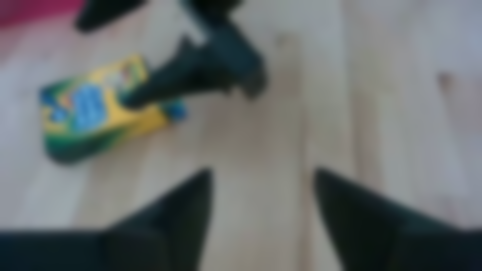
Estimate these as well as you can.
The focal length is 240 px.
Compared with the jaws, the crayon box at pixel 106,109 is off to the left.
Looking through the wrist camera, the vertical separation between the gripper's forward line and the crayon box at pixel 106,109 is 0.6 centimetres up.
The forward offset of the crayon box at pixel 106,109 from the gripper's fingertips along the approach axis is 11.2 centimetres.
